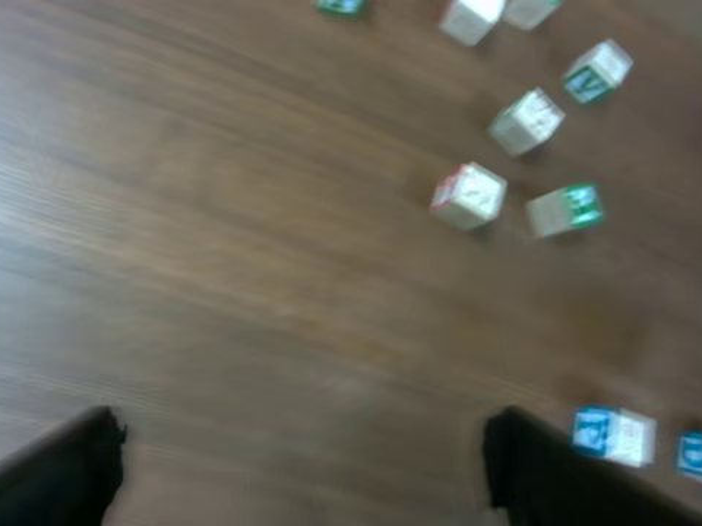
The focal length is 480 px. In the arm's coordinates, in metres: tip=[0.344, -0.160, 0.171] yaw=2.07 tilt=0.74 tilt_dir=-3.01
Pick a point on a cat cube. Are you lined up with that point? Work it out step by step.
Cat cube: at (525, 124)
Where the gripper would land, going straight down: (206, 393)
Error right in the picture ~ 0.210 m
Error up in the picture ~ 0.186 m
Picture right, in the arm's axes = (cos(yaw), sin(yaw)) = (cos(2.07), sin(2.07)) = (-0.479, 0.878)
Picture up, in the arm's axes = (-sin(yaw), cos(yaw)) = (-0.878, -0.479)
Move = error right * picture right + error up * picture up = 0.210 * (-0.479, 0.878) + 0.186 * (-0.878, -0.479) = (-0.264, 0.095) m
Target = tip + move = (0.344, -0.160) + (-0.264, 0.095) = (0.080, -0.065) m
Length of the move = sqrt((-0.264)**2 + 0.095**2) = 0.281 m
Lined up (within 0.02 m)? 0.281 >= 0.02, so no
